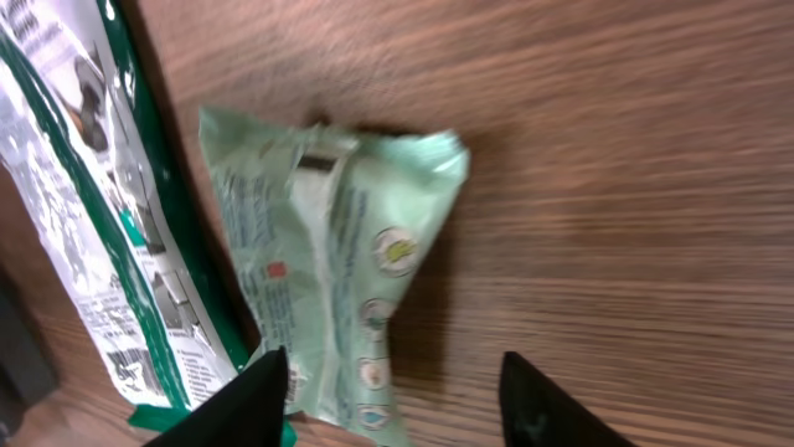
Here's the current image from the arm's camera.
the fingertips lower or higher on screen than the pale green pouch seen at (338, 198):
lower
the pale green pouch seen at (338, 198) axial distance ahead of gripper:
2.4cm
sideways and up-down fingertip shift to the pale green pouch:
left by 1.4cm, then up by 3.4cm
